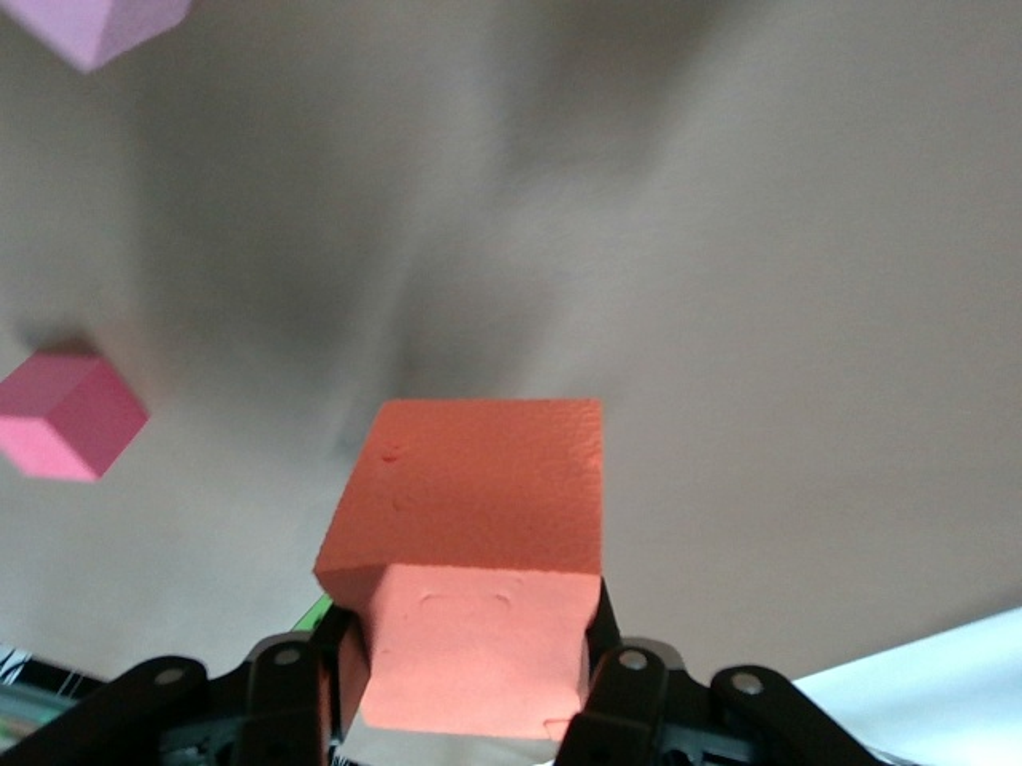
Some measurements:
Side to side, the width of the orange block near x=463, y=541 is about 5.7 cm.
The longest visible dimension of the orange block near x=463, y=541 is 8.4 cm.
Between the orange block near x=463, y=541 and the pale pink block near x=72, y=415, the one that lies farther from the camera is the pale pink block.
